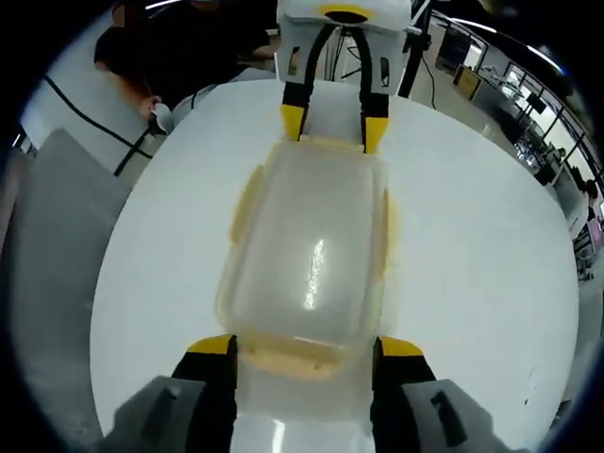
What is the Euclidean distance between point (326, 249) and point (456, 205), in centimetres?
15.9 cm

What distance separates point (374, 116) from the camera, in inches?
5.5 in

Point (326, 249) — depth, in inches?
5.2 in

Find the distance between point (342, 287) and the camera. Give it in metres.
0.128 m

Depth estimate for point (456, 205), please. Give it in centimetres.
16.6 cm

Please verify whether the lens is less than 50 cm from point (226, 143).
yes

